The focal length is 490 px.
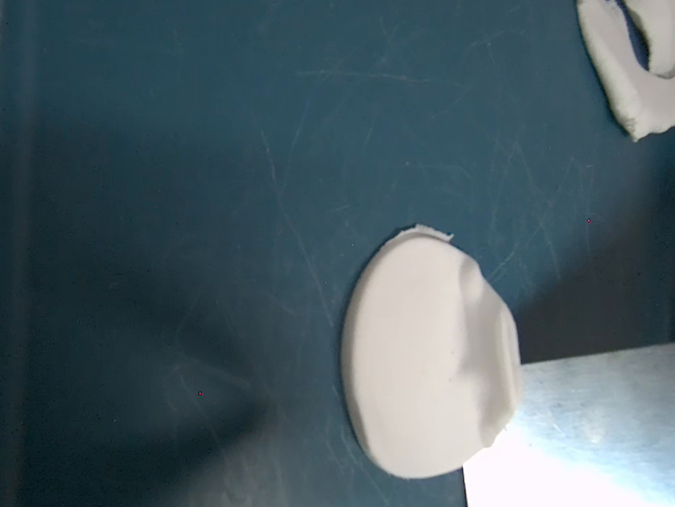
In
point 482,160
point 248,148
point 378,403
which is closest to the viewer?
point 248,148

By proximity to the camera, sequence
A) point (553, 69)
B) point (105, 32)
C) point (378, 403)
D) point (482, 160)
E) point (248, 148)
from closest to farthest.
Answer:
point (105, 32), point (248, 148), point (378, 403), point (482, 160), point (553, 69)

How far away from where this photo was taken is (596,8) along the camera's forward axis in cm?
20.3

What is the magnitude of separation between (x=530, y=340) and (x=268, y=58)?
124 mm

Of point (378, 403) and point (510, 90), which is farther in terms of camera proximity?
point (510, 90)

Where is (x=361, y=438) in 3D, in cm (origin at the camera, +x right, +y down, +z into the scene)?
(0.5, 4.7, 13.7)

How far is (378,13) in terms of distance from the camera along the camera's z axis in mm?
142

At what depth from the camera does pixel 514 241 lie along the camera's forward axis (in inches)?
7.07

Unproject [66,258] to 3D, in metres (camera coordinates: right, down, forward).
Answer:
(-0.055, 0.001, 0.090)

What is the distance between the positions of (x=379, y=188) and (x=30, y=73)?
92 mm

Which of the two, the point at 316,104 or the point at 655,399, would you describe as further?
the point at 655,399

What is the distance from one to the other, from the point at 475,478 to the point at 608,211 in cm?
10.6

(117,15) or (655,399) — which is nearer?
(117,15)

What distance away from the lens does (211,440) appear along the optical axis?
111 millimetres

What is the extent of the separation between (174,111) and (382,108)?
61 millimetres

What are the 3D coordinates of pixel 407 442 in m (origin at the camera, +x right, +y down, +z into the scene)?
(0.018, 0.050, 0.146)

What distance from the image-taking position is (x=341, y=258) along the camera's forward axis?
5.31 inches

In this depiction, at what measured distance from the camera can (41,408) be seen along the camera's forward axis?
8.6 centimetres

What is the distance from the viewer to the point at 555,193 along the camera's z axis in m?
0.19

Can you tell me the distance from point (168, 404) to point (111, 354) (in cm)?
1.8

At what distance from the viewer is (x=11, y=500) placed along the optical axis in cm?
8.2

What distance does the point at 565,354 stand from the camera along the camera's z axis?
0.648ft

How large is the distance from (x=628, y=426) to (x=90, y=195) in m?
0.17
